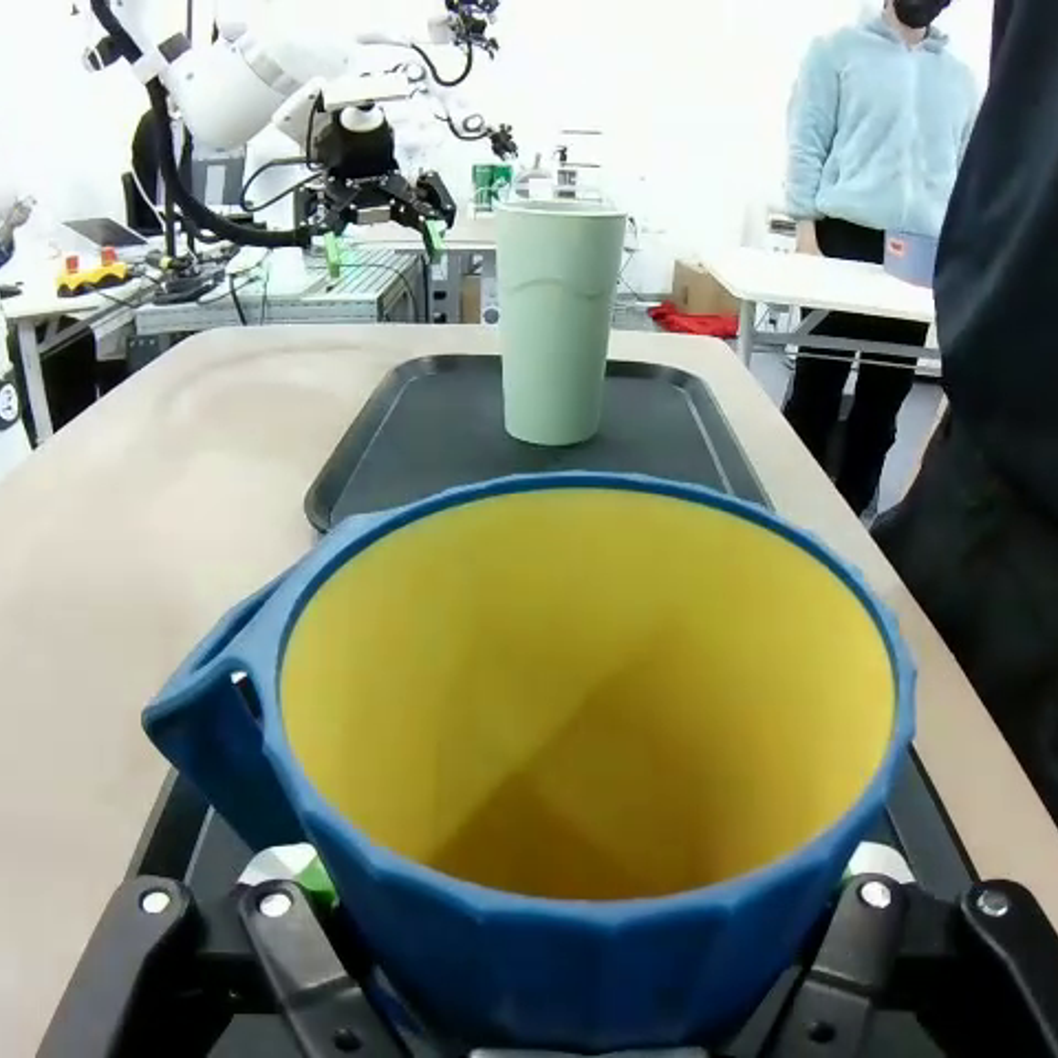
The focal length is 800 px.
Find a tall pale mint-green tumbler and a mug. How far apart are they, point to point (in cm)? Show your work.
Tall pale mint-green tumbler: pixel (560, 247), depth: about 46.7 cm
Mug: pixel (578, 726), depth: about 13.7 cm
Difference in the image plane: about 21.5 cm
Depth difference = 46.7 - 13.7 = 33.0 cm
Total distance = sqrt(difference in the image plane^2 + depth difference^2) = sqrt(21.5^2 + 33.0^2) = 39.4 cm
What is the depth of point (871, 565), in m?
0.43
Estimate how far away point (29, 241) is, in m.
1.61
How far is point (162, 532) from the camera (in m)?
0.42
